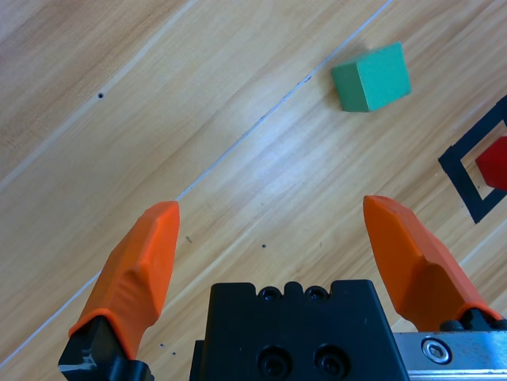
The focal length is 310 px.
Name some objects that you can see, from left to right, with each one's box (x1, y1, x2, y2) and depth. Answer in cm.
green block: [332, 42, 411, 112]; 23.6 cm
red block: [476, 137, 507, 191]; 31.4 cm

